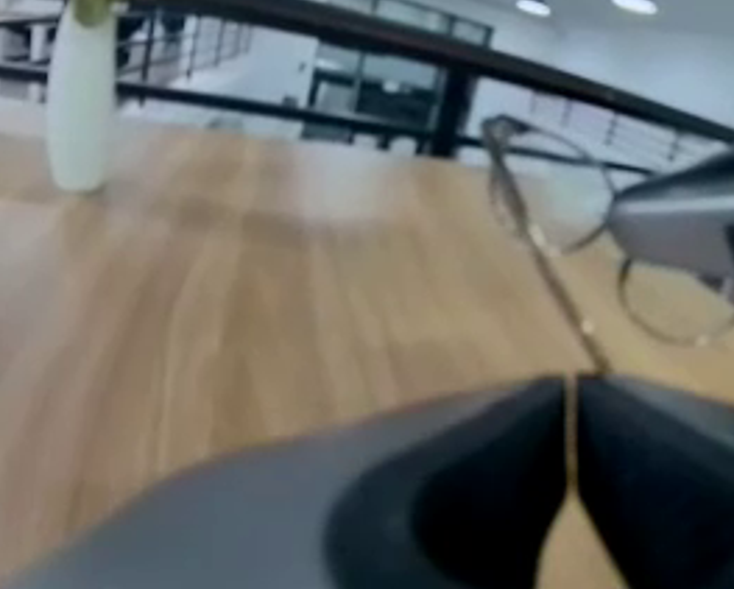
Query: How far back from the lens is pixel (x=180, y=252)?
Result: 42.6 cm.
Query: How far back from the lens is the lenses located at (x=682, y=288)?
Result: 46.4 cm.
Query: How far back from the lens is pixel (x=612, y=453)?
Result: 8.5 cm.
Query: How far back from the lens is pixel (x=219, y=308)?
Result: 36.7 cm.
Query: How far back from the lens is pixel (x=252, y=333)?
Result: 34.7 cm.
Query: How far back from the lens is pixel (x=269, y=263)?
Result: 43.0 cm.
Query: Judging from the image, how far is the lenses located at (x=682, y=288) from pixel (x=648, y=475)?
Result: 53.3 cm.
